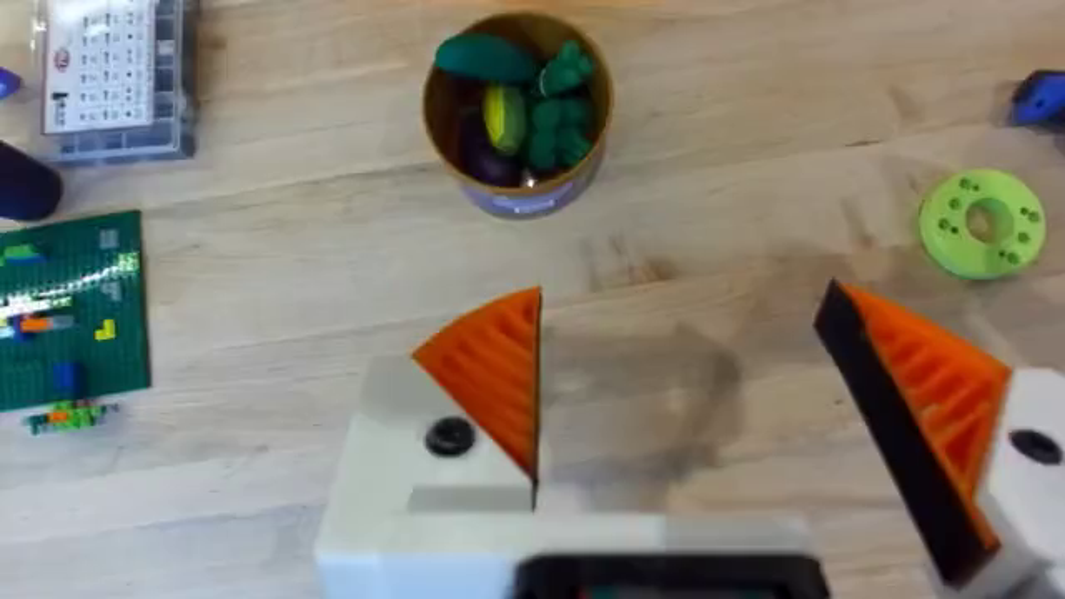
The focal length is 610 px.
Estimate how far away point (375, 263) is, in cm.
44.5
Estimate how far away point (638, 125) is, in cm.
45.2
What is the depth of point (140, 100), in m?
0.463
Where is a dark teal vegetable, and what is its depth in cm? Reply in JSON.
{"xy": [485, 57], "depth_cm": 40.2}
